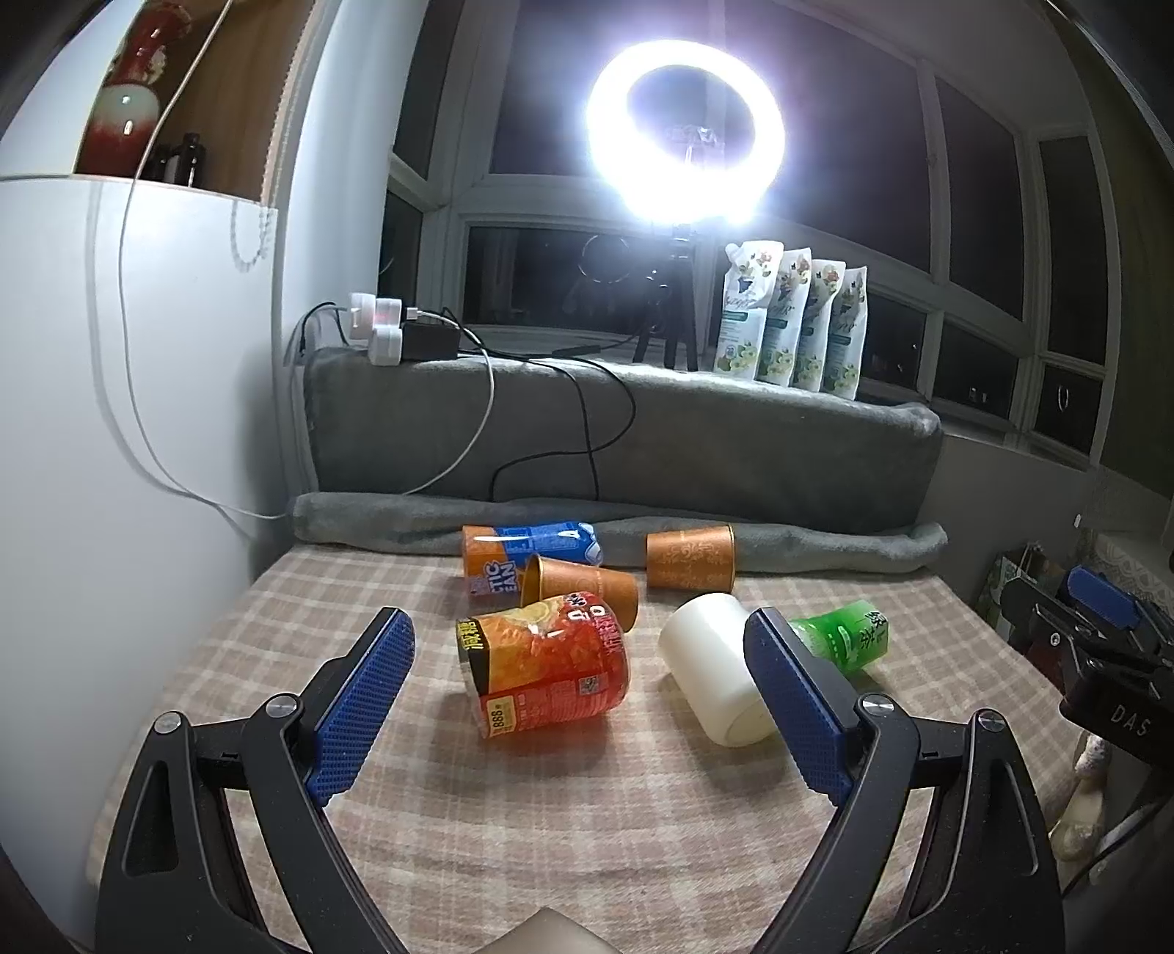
Query: wondering how long the orange paper cup at [682, 558] is
[A] 51 millimeters [B] 31 millimeters [C] 19 millimeters [D] 84 millimeters
Result: [D] 84 millimeters
Query: need width of the orange paper cup at [682, 558]
[A] 16 millimeters [B] 9 millimeters [C] 58 millimeters [D] 31 millimeters
Result: [C] 58 millimeters
Query: Which has the lower depth value, the green bottle or the orange-red noodle tub?
[A] the green bottle [B] the orange-red noodle tub
Result: [B] the orange-red noodle tub
Query: Of the two, the white cup at [698, 643] and the orange paper cup at [682, 558], which one is farther back?
[A] the orange paper cup [B] the white cup
Result: [A] the orange paper cup
